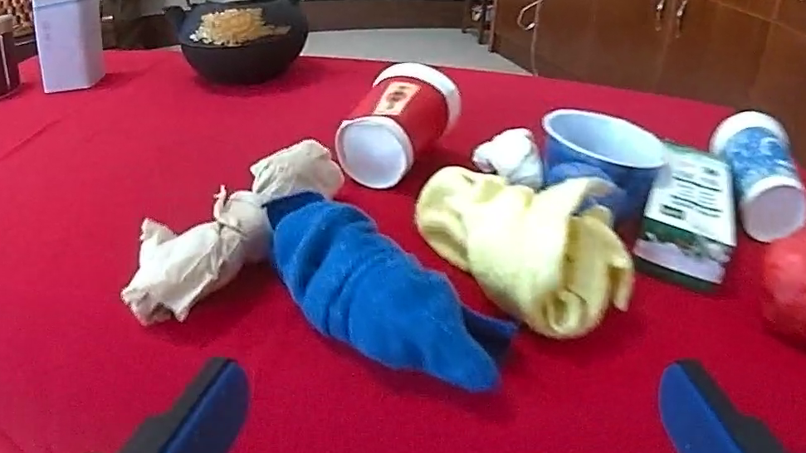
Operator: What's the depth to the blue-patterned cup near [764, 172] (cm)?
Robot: Approx. 30.4 centimetres
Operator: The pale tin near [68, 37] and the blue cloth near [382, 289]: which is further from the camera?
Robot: The pale tin
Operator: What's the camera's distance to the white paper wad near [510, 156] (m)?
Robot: Approx. 0.330 metres
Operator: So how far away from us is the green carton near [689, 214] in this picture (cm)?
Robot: Approx. 26.8 centimetres
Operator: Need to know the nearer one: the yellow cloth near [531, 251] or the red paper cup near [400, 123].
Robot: The yellow cloth
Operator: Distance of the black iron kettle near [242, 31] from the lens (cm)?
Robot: Approx. 45.6 centimetres
